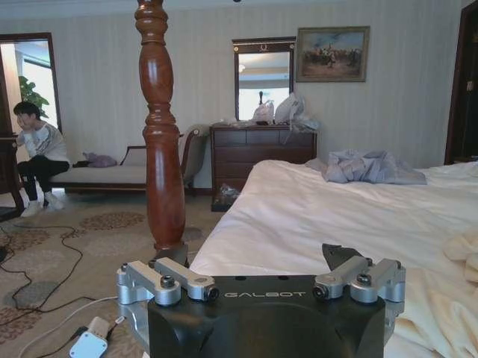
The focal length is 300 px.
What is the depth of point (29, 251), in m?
2.065
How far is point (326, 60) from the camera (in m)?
3.470
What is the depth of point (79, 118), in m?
3.914
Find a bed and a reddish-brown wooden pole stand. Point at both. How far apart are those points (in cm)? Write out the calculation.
Bed: at (299, 208), depth ≈ 75.0 cm
Reddish-brown wooden pole stand: at (161, 127), depth ≈ 70.0 cm
Difference across the image ≈ 39.0 cm
Depth difference = 75.0 - 70.0 = 5.0 cm
Straight-line distance = sqrt(difference across the image^2 + depth difference^2) = sqrt(39.0^2 + 5.0^2) = 39.3 cm
